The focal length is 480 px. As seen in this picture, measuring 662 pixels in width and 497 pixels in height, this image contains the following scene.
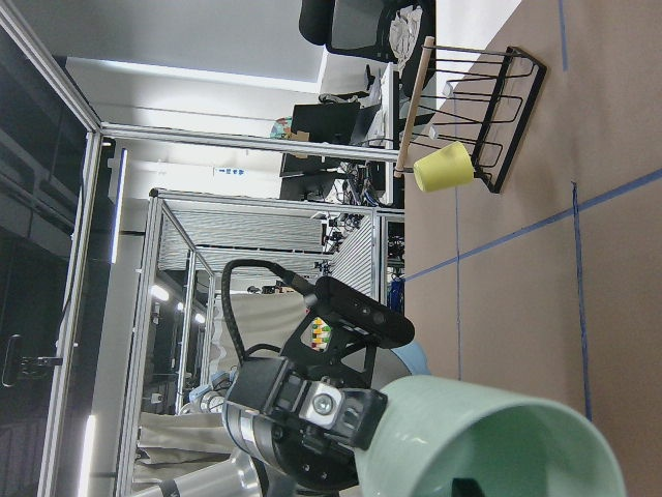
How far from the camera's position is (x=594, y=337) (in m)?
0.592

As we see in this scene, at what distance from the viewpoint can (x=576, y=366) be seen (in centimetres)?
62.2

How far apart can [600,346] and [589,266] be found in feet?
0.327

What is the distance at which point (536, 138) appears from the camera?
74.7cm

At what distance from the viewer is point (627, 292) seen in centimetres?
54.1

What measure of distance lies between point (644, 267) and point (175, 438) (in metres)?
1.547

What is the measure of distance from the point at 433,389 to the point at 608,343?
44.1 cm

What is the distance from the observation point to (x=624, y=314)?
543 millimetres

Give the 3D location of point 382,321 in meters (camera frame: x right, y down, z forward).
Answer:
(0.035, 0.053, 0.339)

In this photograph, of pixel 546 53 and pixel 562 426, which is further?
pixel 546 53

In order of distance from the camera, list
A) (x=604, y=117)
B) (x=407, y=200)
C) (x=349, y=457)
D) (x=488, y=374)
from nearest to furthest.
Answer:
1. (x=349, y=457)
2. (x=604, y=117)
3. (x=488, y=374)
4. (x=407, y=200)

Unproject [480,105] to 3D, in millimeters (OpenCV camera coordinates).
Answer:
(297, -284, 957)

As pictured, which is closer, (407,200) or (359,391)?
(359,391)

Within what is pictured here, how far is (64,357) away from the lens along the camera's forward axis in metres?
1.132

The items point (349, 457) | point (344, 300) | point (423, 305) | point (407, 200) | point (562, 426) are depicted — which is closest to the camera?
point (562, 426)

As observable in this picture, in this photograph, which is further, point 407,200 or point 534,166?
point 407,200

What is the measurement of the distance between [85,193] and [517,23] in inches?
42.90

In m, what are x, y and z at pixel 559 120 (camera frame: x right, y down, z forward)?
(0.328, -0.182, 0.691)

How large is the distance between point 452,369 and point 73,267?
36.96 inches

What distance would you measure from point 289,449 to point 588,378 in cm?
46.0

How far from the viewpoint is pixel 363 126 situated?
7.951 feet

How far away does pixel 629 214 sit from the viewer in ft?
1.785

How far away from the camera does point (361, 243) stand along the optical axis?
2.296 m
